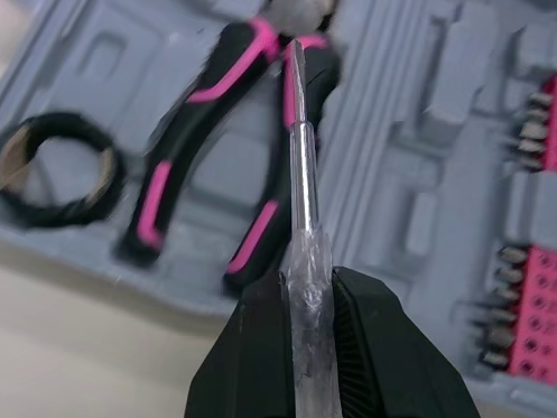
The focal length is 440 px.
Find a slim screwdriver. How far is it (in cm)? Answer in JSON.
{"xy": [298, 178], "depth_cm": 11.8}
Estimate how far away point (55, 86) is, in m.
0.154
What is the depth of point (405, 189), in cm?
14.9
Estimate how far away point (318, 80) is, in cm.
15.9
